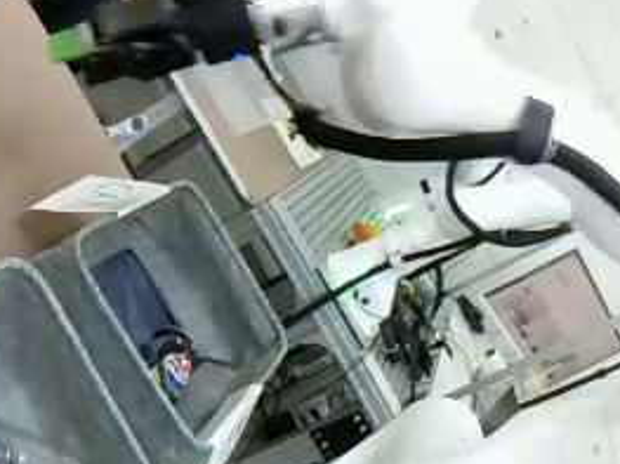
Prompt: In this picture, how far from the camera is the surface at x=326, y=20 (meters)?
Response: 0.679 m

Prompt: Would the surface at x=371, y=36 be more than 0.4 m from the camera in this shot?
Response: Yes

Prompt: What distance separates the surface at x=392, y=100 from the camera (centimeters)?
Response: 63.5 cm

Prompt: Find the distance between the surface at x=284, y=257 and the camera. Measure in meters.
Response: 2.010 m

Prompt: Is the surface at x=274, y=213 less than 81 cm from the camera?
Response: No

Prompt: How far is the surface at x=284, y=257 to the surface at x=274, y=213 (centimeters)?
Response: 11.2 cm

